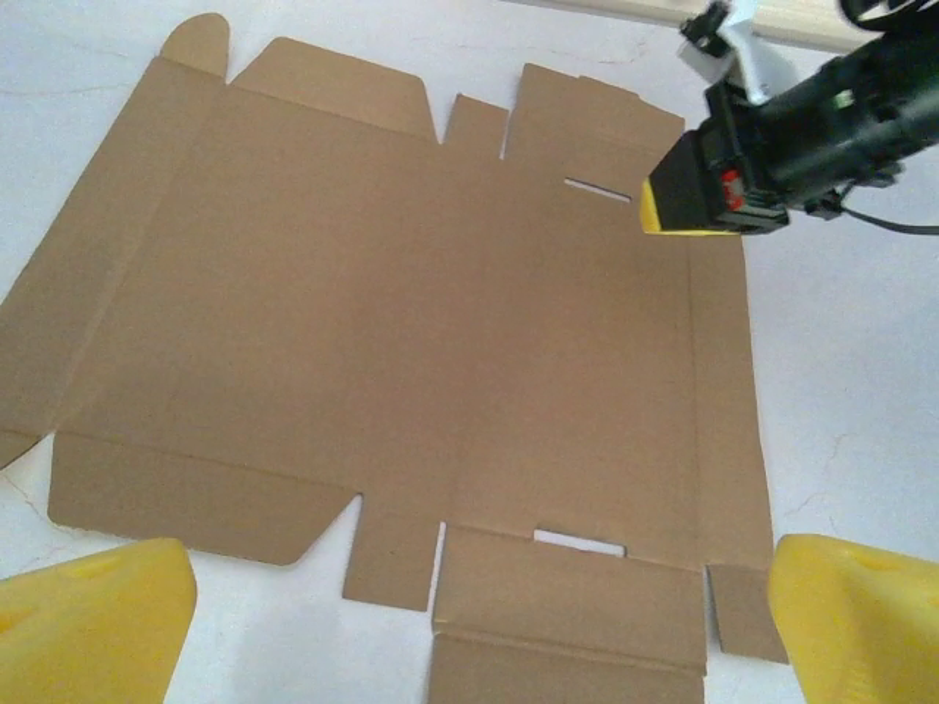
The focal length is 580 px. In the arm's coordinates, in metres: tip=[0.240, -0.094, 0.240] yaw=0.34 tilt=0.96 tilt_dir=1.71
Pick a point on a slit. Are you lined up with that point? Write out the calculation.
Slit: at (599, 189)
Spot straight below the gripper: (359, 625)
Offset right in the picture ≈ 0.165 m
Offset up in the picture ≈ 0.316 m
Picture right, in the arm's axes = (cos(yaw), sin(yaw)) = (cos(0.34), sin(0.34)) = (0.943, 0.333)
Picture up, in the arm's axes = (-sin(yaw), cos(yaw)) = (-0.333, 0.943)
Move = offset right × picture right + offset up × picture up = 0.165 × (0.943, 0.333) + 0.316 × (-0.333, 0.943) = (0.050, 0.353) m
Target = tip + move = (0.240, -0.094) + (0.050, 0.353) = (0.290, 0.259) m
Length of the move = √(0.050² + 0.353²) = 0.357 m
Lined up (within 0.02 m)? 0.357 ≥ 0.02, so no
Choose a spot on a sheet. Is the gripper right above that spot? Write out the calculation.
Sheet: at (396, 338)
Spot straight below the gripper: (359, 625)
Offset right in the picture ≈ 0.011 m
Offset up in the picture ≈ 0.162 m
Picture right, in the arm's axes = (cos(yaw), sin(yaw)) = (cos(0.34), sin(0.34)) = (0.943, 0.333)
Picture up, in the arm's axes = (-sin(yaw), cos(yaw)) = (-0.333, 0.943)
Move = offset right × picture right + offset up × picture up = 0.011 × (0.943, 0.333) + 0.162 × (-0.333, 0.943) = (-0.044, 0.156) m
Target = tip + move = (0.240, -0.094) + (-0.044, 0.156) = (0.196, 0.062) m
Length of the move = √((-0.044)² + 0.156²) = 0.162 m
Lined up (within 0.02 m)? 0.162 ≥ 0.02, so no
